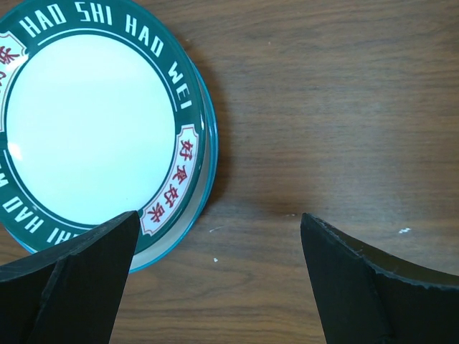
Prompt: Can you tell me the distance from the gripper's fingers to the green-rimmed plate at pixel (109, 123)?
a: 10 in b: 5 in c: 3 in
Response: b

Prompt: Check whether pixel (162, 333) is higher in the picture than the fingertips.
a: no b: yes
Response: a

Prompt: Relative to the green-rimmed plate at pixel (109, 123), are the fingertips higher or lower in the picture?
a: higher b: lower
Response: b

